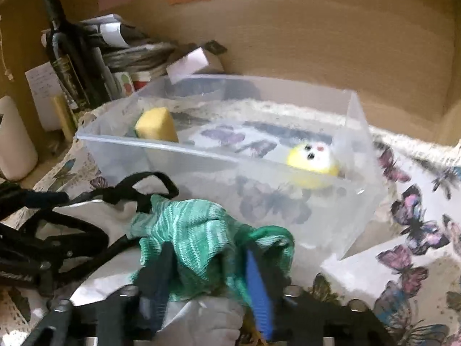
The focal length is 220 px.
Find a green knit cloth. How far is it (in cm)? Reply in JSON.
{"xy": [207, 239], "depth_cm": 10.8}
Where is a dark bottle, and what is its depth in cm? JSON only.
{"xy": [70, 57], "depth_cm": 23.7}
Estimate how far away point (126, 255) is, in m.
0.150
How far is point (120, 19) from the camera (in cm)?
24.0
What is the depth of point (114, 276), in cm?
12.5
